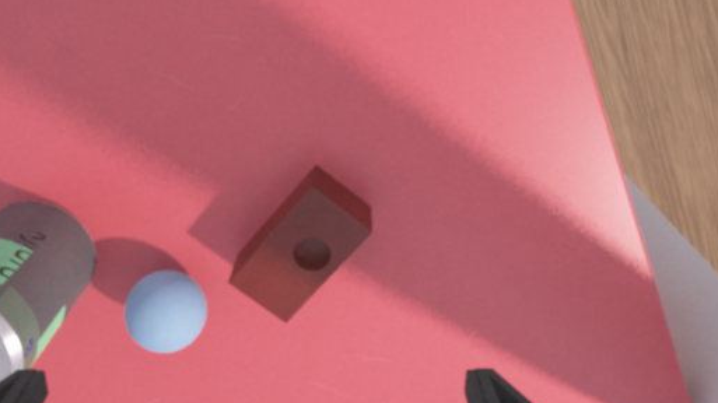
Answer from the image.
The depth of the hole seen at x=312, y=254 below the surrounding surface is 1.0 centimetres.
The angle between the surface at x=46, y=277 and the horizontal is 90 deg.
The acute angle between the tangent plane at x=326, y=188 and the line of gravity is 1 deg.
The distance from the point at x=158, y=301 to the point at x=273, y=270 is 7.0 centimetres.
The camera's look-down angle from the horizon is 65 deg.
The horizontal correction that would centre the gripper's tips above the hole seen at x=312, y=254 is 12.0 centimetres.
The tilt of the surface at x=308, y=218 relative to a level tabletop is 0 deg.
